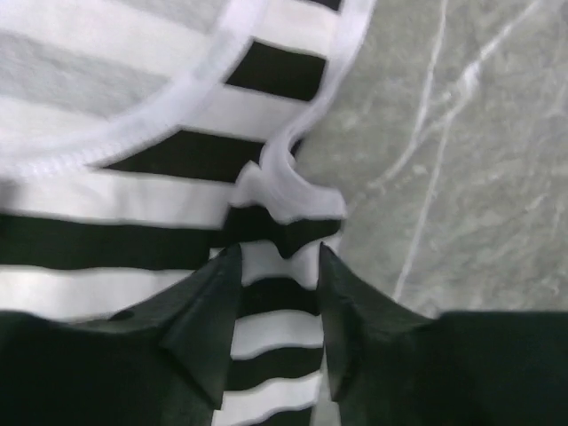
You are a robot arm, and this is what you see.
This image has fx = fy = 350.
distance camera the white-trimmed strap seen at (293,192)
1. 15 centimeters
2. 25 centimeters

1. 15 centimeters

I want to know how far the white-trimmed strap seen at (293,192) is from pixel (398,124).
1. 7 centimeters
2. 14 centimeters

1. 7 centimeters

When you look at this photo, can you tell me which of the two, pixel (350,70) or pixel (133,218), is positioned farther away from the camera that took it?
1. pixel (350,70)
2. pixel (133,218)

1. pixel (350,70)

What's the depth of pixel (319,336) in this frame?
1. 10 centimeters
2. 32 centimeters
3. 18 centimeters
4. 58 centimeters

3. 18 centimeters

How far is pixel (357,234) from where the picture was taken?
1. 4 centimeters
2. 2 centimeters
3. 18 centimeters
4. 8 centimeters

3. 18 centimeters

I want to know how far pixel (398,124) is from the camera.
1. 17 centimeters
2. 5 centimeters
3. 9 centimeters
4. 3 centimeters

1. 17 centimeters

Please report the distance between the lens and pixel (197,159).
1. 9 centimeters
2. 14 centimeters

2. 14 centimeters

